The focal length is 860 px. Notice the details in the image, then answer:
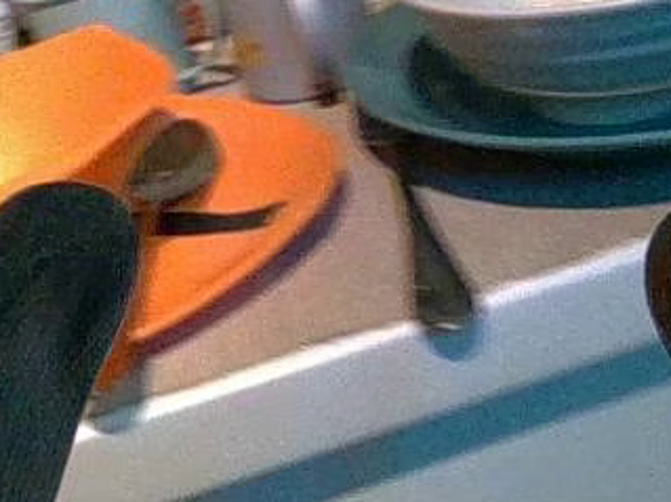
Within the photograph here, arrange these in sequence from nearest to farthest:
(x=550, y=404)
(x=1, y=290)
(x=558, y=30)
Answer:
(x=1, y=290), (x=558, y=30), (x=550, y=404)

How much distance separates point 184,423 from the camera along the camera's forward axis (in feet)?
0.846

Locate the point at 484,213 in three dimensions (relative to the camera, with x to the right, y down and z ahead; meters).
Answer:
(0.052, -0.013, 0.296)

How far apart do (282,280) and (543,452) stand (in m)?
0.112

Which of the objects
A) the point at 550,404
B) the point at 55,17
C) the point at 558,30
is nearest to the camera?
the point at 558,30

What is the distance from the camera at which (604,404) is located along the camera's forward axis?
1.007ft

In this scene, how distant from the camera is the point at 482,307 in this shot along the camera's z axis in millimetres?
262

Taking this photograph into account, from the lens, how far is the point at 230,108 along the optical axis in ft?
1.322

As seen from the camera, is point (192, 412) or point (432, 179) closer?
point (192, 412)

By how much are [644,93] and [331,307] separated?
0.128 metres

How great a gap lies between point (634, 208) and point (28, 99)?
0.859ft

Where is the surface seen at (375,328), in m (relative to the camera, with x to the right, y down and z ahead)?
(0.012, 0.023, 0.260)

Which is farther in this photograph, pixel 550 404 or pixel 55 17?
pixel 55 17

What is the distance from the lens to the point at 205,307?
0.945 ft

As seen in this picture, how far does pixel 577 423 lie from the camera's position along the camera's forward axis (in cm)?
30.9

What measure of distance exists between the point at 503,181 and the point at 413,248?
0.048 meters

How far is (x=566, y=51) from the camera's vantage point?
0.265 m

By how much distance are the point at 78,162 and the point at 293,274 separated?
3.15 inches

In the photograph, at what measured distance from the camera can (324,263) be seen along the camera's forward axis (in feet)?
0.966

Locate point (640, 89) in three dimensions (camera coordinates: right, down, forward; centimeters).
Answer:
(10.0, -5.3, 27.7)

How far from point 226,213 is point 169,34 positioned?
0.157m

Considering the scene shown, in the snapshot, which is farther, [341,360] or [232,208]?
[232,208]

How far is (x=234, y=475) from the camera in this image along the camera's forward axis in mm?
268
